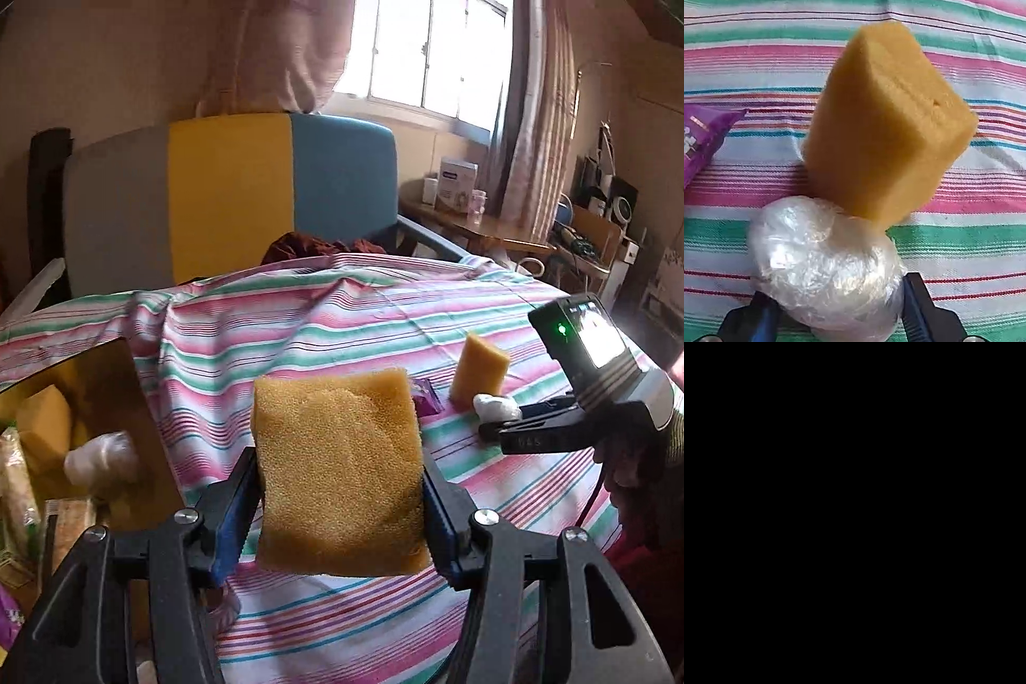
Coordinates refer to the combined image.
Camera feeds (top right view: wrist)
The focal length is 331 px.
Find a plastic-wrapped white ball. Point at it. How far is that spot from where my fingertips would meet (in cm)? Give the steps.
Where the fingertips would meet: at (842, 284), depth: about 12.9 cm
Plastic-wrapped white ball: at (827, 269), depth: about 9.8 cm
Ahead = object depth - fingertip depth = 9.8 - 12.9 = -3.1 cm
Right of the fingertips: about -0.5 cm
Down from the fingertips: about -1.4 cm
Straight-line distance = sqrt(ahead^2 + right^2 + down^2) = sqrt((-3.1)^2 + (-0.5)^2 + (-1.4)^2) = 3.4 cm
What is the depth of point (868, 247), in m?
0.104
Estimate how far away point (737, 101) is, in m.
0.169
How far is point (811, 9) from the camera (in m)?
0.206
